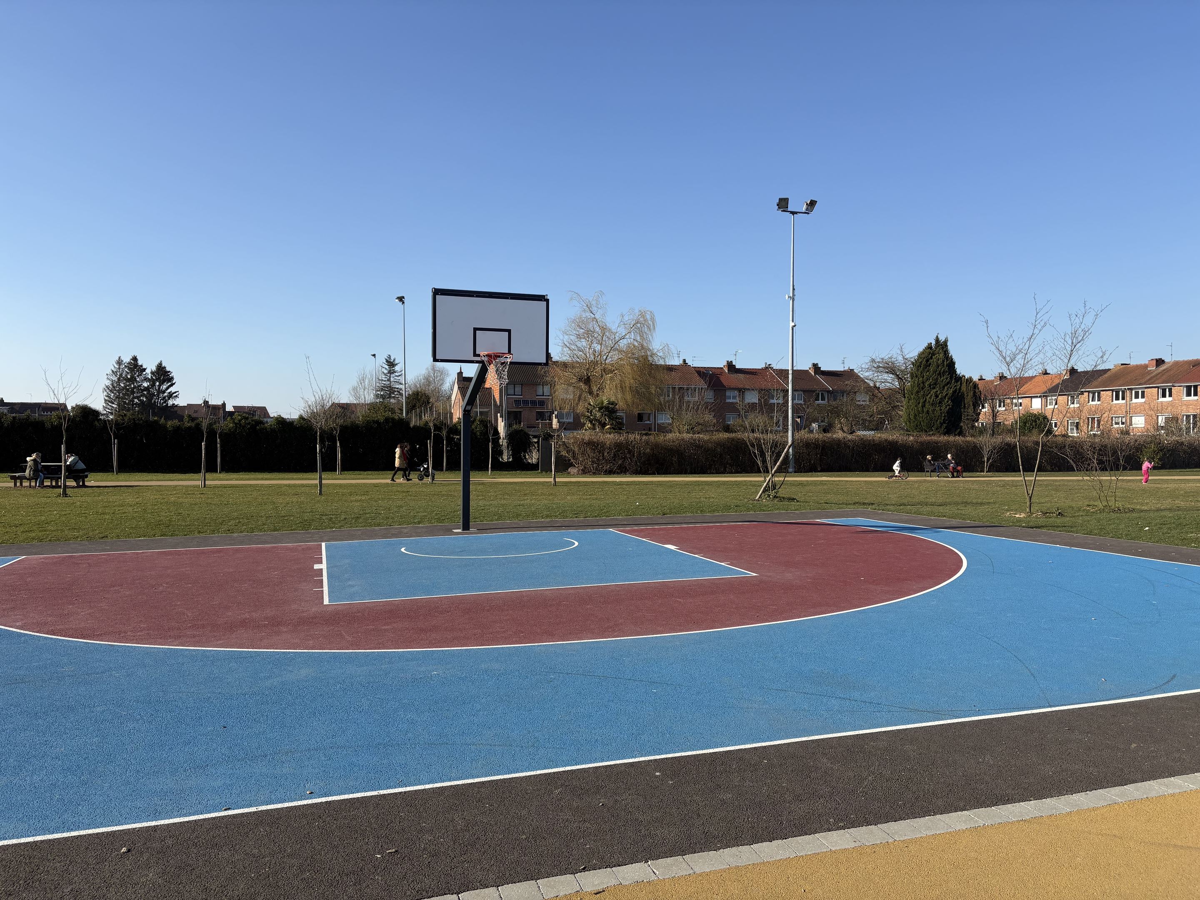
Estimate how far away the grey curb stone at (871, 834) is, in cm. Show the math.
Endpoints: (849, 845), (889, 839)
Real span ~ 19.2 cm
Span in pixels = sqrt((889 - 849)**2 + (845 - 839)**2) = 40 px
Focal length ~ 830 px
Distance = focal length * real span / span in pixels = 830 * 19.2 / 40 = 398.4 cm
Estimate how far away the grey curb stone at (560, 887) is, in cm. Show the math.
Endpoints: (540, 890), (576, 880)
Real span ~ 15.9 cm
Span in pixels = sqrt((576 - 540)**2 + (890 - 880)**2) = 37 px
Distance = focal length * real span / span in pixels = 830 * 15.9 / 37 = 356.7 cm
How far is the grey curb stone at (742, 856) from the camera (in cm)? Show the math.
Endpoints: (710, 854), (767, 846)
Real span ~ 25.9 cm
Span in pixels = sqrt((767 - 710)**2 + (854 - 846)**2) = 58 px
Distance = focal length * real span / span in pixels = 830 * 25.9 / 58 = 370.6 cm
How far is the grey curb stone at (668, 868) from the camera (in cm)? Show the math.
Endpoints: (648, 862), (694, 873)
Real span ~ 20.7 cm
Span in pixels = sqrt((694 - 648)**2 + (873 - 862)**2) = 47 px
Distance = focal length * real span / span in pixels = 830 * 20.7 / 47 = 365.6 cm
